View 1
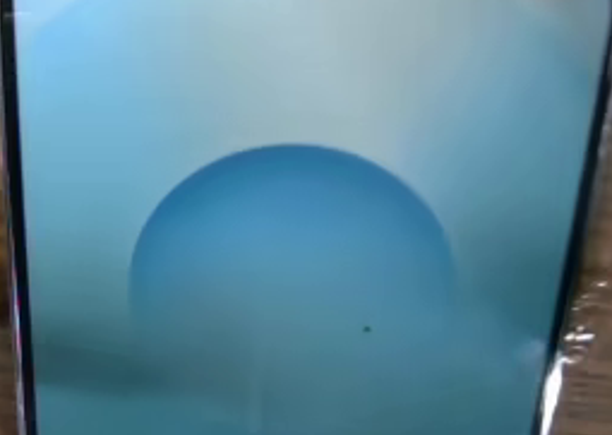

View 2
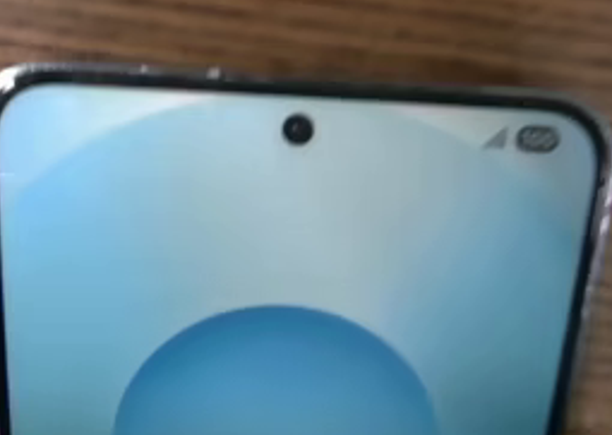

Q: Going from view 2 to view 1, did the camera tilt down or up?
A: down
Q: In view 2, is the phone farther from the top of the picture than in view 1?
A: yes
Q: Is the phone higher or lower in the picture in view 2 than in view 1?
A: lower
